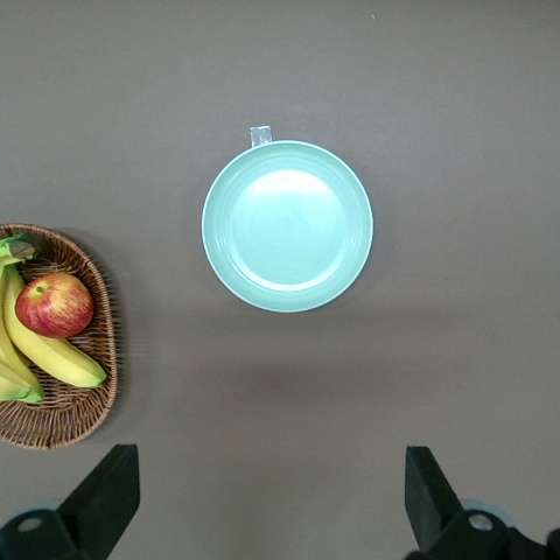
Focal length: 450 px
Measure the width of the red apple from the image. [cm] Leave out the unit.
7.6
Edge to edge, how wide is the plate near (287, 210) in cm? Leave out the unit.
19.7
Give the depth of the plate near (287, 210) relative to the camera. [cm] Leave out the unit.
53.9
